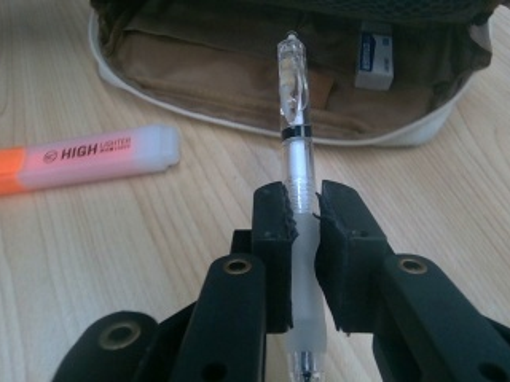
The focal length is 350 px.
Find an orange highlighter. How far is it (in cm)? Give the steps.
Position in the image: (61, 159)
Endpoints: (57, 144), (64, 185)
Size in the image = √((64 - 57)² + (185 - 144)²) = 42 px
Actual size ≈ 2.1 cm
Distance = focal length × actual size / size in the image = 350 × 2.1 / 42 = 17.5 cm
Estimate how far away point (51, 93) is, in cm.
21.6
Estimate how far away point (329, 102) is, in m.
0.180
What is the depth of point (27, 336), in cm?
14.7
